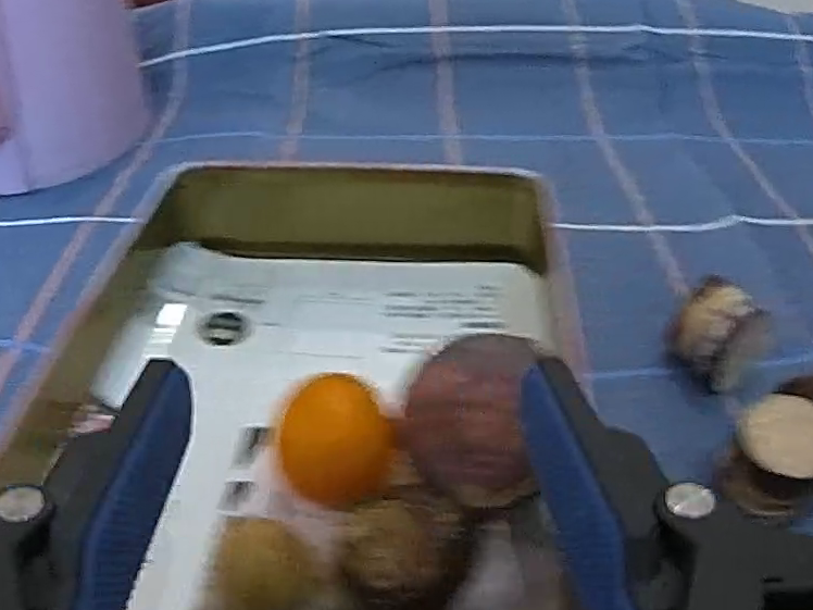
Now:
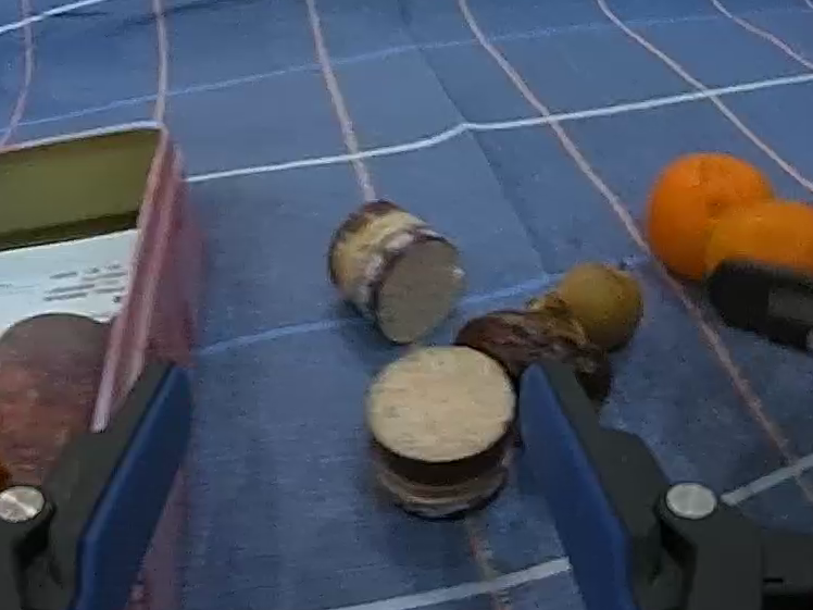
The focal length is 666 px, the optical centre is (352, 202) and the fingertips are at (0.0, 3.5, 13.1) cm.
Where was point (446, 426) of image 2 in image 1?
[796, 453]
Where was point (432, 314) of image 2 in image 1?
[744, 372]
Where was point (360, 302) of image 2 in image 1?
[696, 355]
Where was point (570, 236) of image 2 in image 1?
out of view
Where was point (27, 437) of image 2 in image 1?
[493, 444]
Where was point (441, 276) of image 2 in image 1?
[759, 343]
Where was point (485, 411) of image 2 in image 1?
out of view
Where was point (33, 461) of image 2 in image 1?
[490, 466]
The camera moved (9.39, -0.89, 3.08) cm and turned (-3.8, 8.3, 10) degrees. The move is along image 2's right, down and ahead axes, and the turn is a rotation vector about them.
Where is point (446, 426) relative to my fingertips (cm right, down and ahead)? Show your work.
Match in image 1: (796, 453)
Lens distortion: too large to triangulate
Depth by eye ≈ 13.9 cm
Right of the camera ≈ 2.1 cm
Down from the camera ≈ 4.9 cm
Offset = (right, down, depth) − fingertips = (2.1, 4.9, 13.9) − (0.0, 3.5, 13.1) = (2.1, 1.4, 0.8) cm
Between the fingers? maybe
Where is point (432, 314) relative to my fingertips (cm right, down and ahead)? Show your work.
Match in image 1: (744, 372)
Lens distortion: too large to triangulate
Depth by eye ≈ 19.5 cm
Right of the camera = (x − centre x) × depth / focal length = (432 − 352) × 19.5 / 666 = 2.3 cm
Down from the camera = (y − centre y) × depth / focal length = (314 − 202) × 19.5 / 666 = 3.3 cm
Offset = (right, down, depth) − fingertips = (2.3, 3.3, 19.5) − (0.0, 3.5, 13.1) = (2.3, -0.2, 6.4) cm
Between the fingers? no
